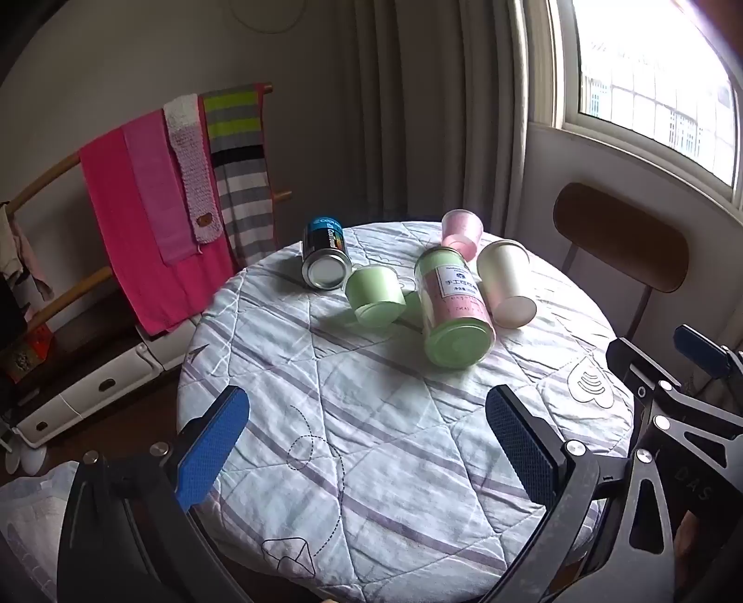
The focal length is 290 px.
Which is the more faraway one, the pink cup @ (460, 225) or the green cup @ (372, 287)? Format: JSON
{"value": "pink cup"}

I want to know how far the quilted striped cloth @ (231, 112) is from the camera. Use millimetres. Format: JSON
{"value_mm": 754}

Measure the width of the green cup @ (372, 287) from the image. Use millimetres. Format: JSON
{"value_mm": 56}

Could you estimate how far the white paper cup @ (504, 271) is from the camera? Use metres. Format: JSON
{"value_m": 0.294}

